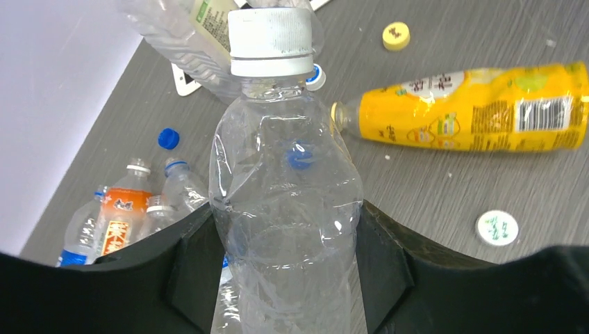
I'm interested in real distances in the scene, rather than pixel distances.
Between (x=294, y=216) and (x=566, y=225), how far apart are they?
262 mm

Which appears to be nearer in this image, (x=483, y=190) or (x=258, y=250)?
(x=258, y=250)

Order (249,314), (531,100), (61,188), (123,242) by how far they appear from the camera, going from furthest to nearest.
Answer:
1. (61,188)
2. (123,242)
3. (531,100)
4. (249,314)

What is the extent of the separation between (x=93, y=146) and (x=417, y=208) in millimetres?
539

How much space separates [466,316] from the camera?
5.6 cm

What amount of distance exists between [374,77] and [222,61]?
0.173m

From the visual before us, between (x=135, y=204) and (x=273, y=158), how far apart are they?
345mm

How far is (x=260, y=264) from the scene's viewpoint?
0.115 meters

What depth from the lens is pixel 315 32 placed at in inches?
15.54

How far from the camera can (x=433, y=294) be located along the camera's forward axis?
62 millimetres

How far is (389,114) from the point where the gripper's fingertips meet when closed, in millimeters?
170

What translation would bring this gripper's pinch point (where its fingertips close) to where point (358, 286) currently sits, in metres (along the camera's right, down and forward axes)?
(0.065, 0.097, 0.143)

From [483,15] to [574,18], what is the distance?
0.076 metres

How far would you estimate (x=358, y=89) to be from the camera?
0.354 meters

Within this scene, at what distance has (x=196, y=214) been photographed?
118 mm

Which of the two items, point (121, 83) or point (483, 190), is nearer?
point (483, 190)

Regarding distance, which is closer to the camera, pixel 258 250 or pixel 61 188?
pixel 258 250

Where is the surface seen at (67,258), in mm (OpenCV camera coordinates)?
(-298, 119, 390)

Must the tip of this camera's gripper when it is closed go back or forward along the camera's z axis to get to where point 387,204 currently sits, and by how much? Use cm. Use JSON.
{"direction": "forward", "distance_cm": 15.4}

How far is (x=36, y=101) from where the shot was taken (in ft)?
1.604

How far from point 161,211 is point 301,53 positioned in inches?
13.31

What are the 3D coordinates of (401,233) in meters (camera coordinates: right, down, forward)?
(0.035, 0.021, 0.098)

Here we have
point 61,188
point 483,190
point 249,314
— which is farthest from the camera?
point 61,188

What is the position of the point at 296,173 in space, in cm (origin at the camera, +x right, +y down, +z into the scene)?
(0.1, 0.2, 10.4)

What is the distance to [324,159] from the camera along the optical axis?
10.7 cm

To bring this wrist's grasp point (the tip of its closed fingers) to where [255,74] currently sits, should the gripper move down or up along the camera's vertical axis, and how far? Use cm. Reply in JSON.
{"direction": "up", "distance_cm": 4.6}

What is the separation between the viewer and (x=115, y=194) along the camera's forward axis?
37.9 centimetres
